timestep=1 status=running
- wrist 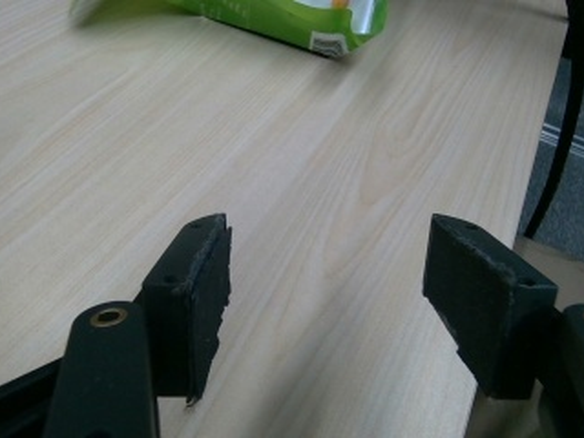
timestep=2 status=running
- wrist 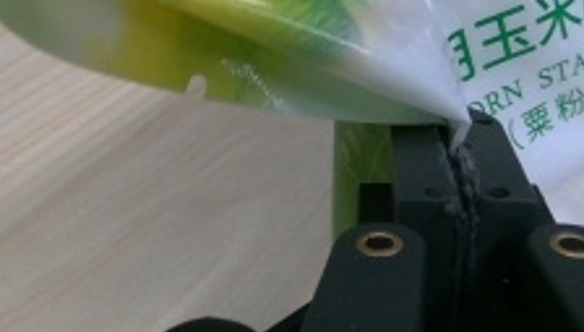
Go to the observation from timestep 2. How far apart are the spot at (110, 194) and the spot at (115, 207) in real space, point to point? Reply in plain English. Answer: approx 0.006 m
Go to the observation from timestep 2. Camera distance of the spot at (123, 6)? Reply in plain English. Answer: About 0.073 m from the camera.
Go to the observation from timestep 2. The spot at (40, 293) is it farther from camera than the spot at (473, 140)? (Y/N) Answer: Y.
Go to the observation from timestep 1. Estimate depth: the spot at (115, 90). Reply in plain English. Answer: The depth is 0.223 m.
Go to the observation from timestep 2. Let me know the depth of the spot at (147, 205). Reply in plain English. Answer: 0.207 m.
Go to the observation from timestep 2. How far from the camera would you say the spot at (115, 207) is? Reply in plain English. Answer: Looks like 0.207 m.
